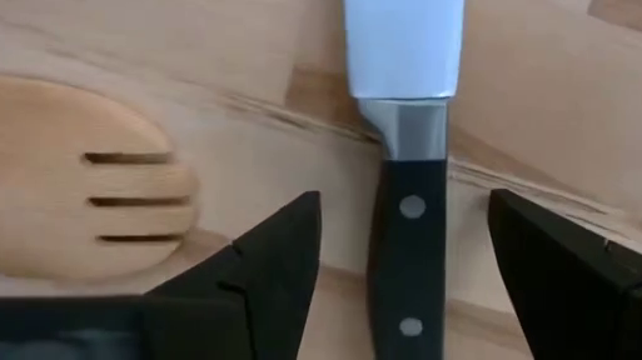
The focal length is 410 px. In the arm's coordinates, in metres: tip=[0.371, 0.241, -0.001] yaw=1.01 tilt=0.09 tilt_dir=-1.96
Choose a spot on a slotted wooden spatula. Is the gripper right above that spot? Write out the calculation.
Slotted wooden spatula: at (80, 189)
Spot straight below the gripper: (413, 205)
Error right in the picture ≈ -0.091 m
Error up in the picture ≈ 0.003 m
Picture right, in the arm's axes = (cos(yaw), sin(yaw)) = (cos(1.01), sin(1.01)) = (0.532, 0.847)
Picture up, in the arm's axes = (-sin(yaw), cos(yaw)) = (-0.847, 0.532)
Move = error right × picture right + error up × picture up = -0.091 × (0.532, 0.847) + 0.003 × (-0.847, 0.532) = (-0.051, -0.075) m
New position = tip + move = (0.371, 0.241) + (-0.051, -0.075) = (0.320, 0.166) m
Distance to move = √((-0.051)² + (-0.075)²) = 0.091 m
Lined up (within 0.02 m)? 0.091 ≥ 0.02, so no
